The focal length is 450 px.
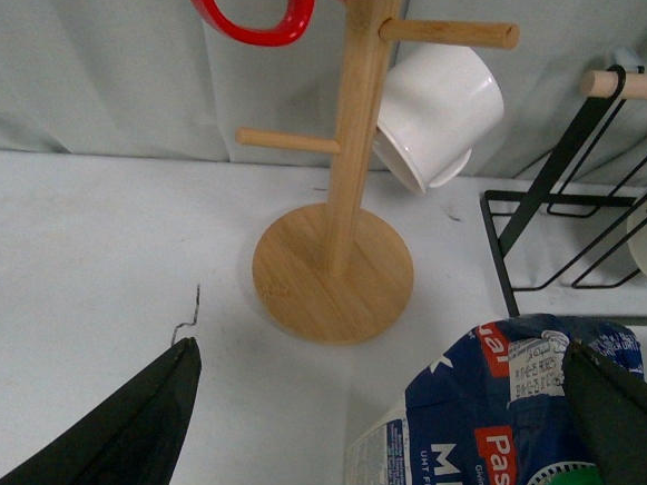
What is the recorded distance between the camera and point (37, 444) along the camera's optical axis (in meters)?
0.273

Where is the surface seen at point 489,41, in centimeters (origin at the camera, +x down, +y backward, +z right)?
(-6.5, -14.3, 5.4)

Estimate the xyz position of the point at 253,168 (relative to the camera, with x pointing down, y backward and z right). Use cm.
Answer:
(-6.9, -41.8, -6.5)

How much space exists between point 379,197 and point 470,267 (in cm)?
10.3

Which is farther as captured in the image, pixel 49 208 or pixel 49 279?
pixel 49 208

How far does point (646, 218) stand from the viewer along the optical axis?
0.882 feet

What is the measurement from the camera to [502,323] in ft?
0.475

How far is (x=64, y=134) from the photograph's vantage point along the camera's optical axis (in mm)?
380

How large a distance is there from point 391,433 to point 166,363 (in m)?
0.136

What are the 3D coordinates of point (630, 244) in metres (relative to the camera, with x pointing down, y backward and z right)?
(0.001, -0.299, 0.212)

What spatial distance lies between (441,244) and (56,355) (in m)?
0.305

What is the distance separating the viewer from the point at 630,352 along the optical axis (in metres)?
0.112

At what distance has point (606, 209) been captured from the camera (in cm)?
40.9

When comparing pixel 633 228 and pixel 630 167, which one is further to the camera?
pixel 630 167

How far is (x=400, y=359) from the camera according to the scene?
0.319 metres

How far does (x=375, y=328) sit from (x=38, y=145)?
13.27 inches

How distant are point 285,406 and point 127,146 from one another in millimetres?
262

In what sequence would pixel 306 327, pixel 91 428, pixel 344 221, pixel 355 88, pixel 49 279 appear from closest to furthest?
pixel 91 428 → pixel 355 88 → pixel 344 221 → pixel 306 327 → pixel 49 279

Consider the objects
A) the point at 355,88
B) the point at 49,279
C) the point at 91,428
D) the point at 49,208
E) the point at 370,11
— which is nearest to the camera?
the point at 91,428

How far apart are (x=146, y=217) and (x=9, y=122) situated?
0.440 feet

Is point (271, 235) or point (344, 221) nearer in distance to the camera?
point (344, 221)

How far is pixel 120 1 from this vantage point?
26.9 cm

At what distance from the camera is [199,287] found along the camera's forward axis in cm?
34.3
